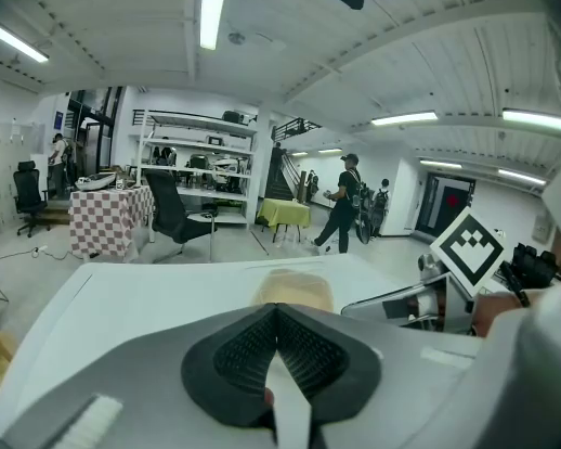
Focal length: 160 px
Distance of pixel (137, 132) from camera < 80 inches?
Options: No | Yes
No
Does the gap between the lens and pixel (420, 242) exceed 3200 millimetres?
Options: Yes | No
Yes
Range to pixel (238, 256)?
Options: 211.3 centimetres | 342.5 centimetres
211.3 centimetres
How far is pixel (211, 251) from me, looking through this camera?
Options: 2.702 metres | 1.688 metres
1.688 metres
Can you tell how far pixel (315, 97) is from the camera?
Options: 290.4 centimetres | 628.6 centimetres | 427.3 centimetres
290.4 centimetres
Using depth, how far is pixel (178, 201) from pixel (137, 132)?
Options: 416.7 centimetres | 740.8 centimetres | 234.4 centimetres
740.8 centimetres
